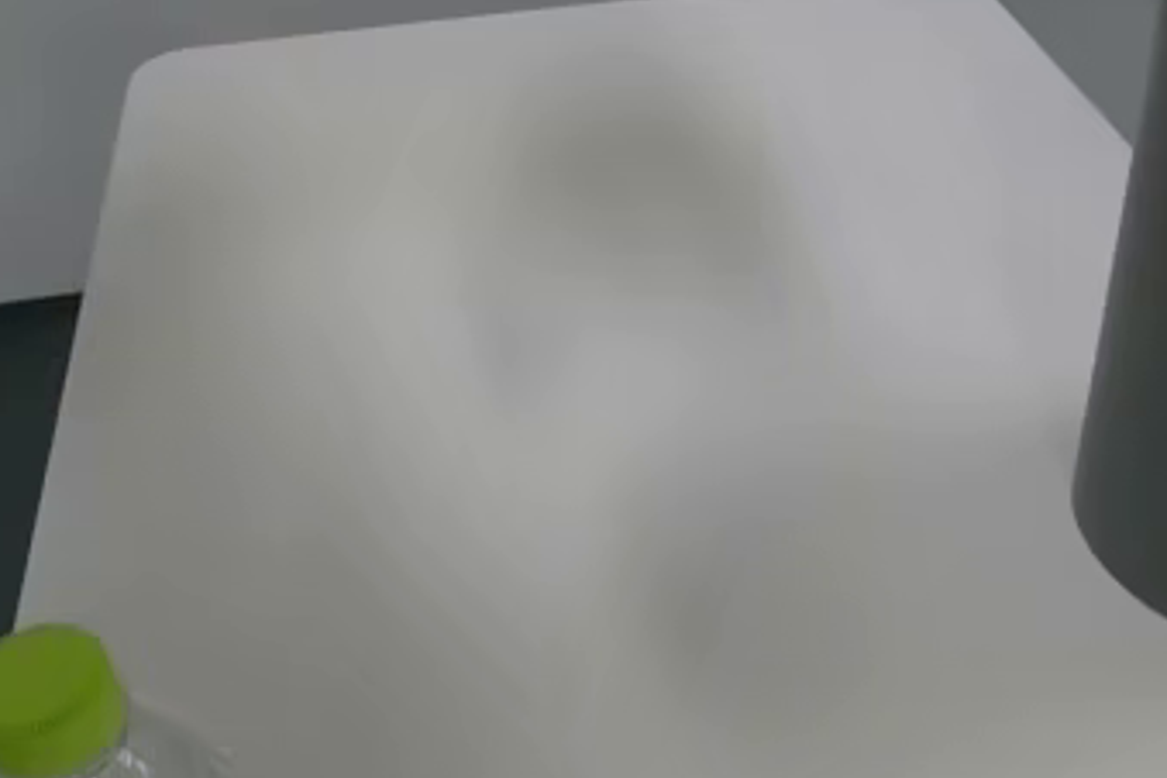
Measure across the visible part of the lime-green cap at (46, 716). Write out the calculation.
Physical size ~ 3.1 cm
Endpoints: (11, 633), (71, 773)
Size in the image = sqrt((71 - 11)**2 + (773 - 633)**2) = 152 px
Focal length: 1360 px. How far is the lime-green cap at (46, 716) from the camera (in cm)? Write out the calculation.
Depth = focal length * physical size / size in the image = 1360 * 3.1 / 152 = 27.7 cm
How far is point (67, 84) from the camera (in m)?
1.835
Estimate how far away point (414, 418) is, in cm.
64.4
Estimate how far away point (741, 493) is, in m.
0.596
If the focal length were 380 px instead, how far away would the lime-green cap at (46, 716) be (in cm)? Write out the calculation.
Depth = focal length * physical size / size in the image = 380 * 3.1 / 152 = 7.8 cm
